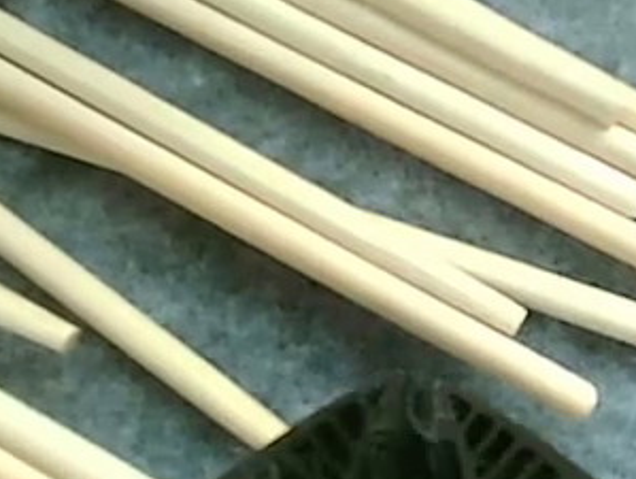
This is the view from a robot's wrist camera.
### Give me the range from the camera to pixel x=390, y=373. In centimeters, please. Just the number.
13.6

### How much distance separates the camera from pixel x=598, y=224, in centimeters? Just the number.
13.1

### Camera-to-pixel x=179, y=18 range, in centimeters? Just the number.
14.5

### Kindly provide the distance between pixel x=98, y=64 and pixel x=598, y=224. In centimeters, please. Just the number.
7.5

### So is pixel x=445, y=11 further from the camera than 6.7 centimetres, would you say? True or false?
True.

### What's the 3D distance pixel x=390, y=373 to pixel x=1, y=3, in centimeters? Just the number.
8.0

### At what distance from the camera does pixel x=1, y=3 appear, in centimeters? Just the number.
15.3

